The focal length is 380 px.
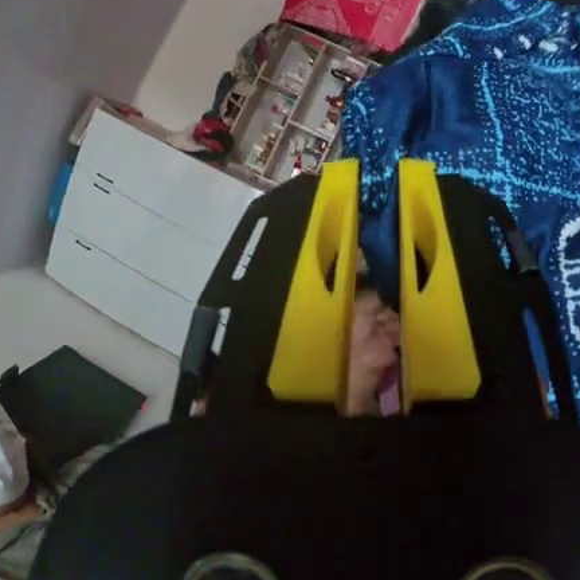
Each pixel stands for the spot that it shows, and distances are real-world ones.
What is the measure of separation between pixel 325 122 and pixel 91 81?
1.785 m

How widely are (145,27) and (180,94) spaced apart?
0.616 meters

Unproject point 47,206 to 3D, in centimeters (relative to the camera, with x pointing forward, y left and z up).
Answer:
(259.1, 184.1, 47.4)

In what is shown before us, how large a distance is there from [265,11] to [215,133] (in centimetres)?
110.5

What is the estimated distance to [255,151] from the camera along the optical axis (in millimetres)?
2746

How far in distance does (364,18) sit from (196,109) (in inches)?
59.29

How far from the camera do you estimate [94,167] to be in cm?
240.5

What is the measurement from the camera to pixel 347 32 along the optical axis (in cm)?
208.2

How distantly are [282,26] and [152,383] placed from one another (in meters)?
2.857

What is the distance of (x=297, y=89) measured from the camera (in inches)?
100.65

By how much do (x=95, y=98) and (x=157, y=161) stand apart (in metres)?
0.787

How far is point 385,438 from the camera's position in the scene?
0.180ft

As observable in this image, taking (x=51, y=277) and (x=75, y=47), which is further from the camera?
(x=51, y=277)

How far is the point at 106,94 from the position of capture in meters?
2.549

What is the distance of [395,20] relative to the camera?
6.281 feet

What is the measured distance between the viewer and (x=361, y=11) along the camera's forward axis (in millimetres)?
1983

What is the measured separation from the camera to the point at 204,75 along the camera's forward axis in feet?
8.853

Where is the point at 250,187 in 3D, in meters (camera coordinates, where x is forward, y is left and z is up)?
(2.372, 0.264, 0.633)

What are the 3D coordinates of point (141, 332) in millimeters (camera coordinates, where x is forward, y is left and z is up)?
(2776, 1073, -347)
